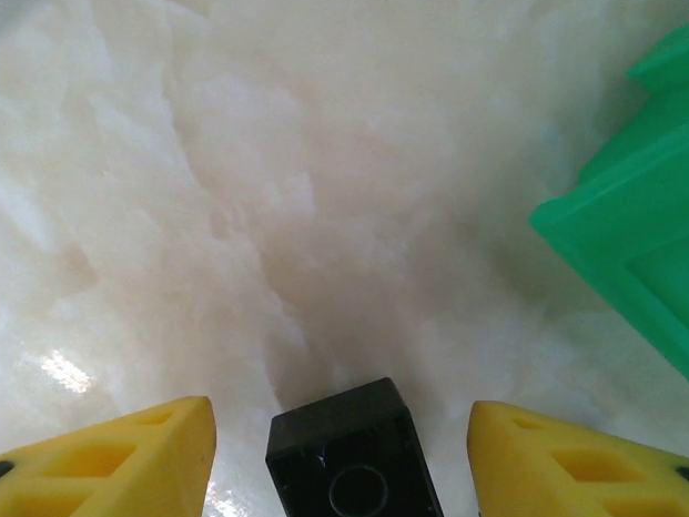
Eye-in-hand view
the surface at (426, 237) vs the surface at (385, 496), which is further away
surface at (426, 237)
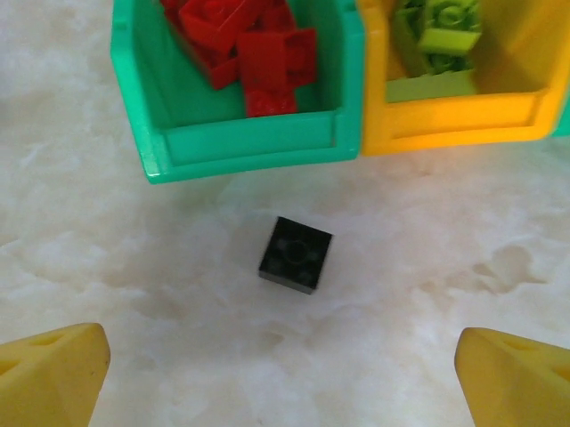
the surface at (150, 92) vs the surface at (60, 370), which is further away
surface at (150, 92)
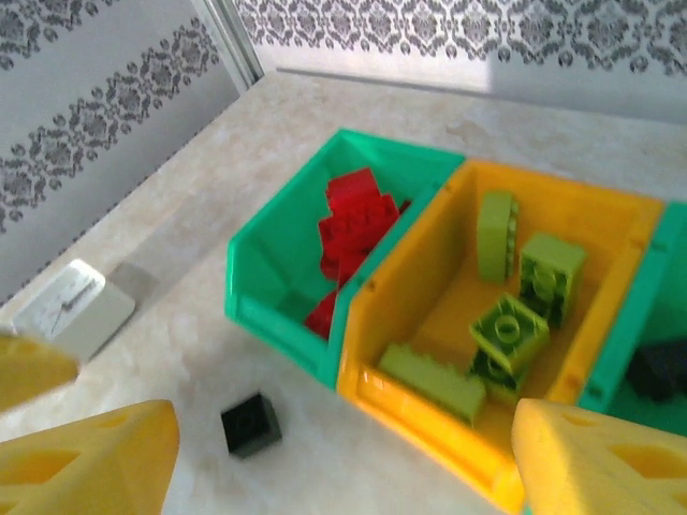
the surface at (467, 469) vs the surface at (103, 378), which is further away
surface at (103, 378)
